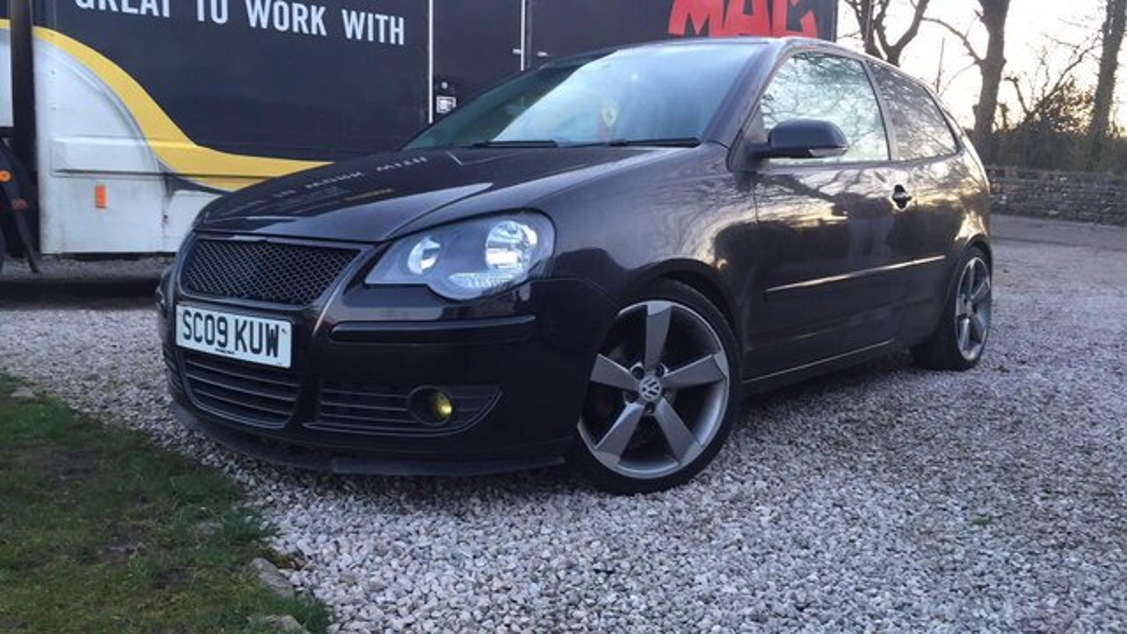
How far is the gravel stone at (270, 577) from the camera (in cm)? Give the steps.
Edges: (253, 558), (292, 597)
Actual span ≈ 14.4 cm
Apparent span = √((292 − 253)² + (597 − 558)²) = 55 px
Focal length ≈ 1050 px
Distance from the camera = focal length × actual span ÷ apparent span = 1050 × 14.4 ÷ 55 = 274.9 cm
